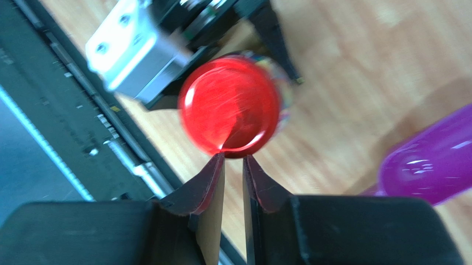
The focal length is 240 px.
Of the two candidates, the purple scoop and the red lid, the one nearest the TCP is the red lid.
